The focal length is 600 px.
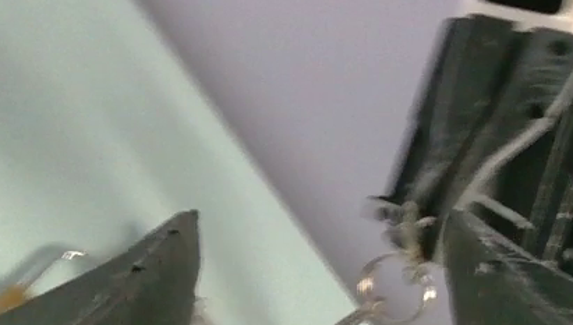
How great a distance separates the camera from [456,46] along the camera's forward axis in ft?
0.78

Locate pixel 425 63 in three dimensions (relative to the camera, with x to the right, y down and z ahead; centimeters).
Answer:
(18.2, -12.9, 76.6)

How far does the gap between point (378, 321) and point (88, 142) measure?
1.614ft

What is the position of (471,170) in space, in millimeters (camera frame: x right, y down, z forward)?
(57, 3, 180)

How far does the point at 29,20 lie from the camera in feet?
2.14

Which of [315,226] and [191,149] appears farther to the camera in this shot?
[315,226]

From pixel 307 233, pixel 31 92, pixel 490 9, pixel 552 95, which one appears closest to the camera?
pixel 552 95

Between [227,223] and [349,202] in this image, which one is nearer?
[227,223]

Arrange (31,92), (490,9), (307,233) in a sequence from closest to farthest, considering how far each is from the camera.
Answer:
(490,9) → (31,92) → (307,233)

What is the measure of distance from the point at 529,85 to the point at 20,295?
38.4 centimetres

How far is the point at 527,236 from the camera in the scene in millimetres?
217

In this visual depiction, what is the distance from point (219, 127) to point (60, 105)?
9.85 inches

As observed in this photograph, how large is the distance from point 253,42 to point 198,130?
6.48 inches

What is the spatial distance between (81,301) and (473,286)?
7.5 cm

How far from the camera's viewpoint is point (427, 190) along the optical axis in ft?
0.56

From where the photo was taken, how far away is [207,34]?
87.7 centimetres

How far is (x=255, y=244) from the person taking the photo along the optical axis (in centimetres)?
72.0

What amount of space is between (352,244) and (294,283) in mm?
150

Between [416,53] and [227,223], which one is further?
[416,53]

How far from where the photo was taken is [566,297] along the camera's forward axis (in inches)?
3.52

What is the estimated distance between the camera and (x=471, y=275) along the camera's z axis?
122mm

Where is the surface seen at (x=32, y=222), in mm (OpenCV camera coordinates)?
(-205, 48, 502)

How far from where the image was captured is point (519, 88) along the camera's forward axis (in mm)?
214
